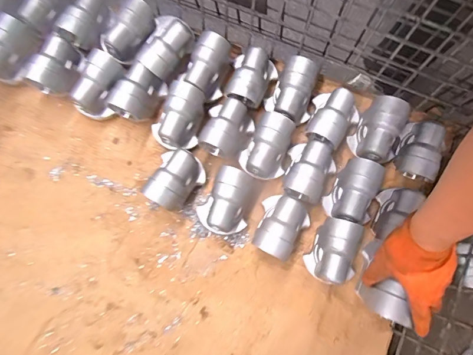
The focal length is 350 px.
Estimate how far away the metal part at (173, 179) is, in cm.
69.0
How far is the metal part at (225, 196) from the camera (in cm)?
67.9
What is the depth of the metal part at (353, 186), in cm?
67.4
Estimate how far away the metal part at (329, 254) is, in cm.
65.2
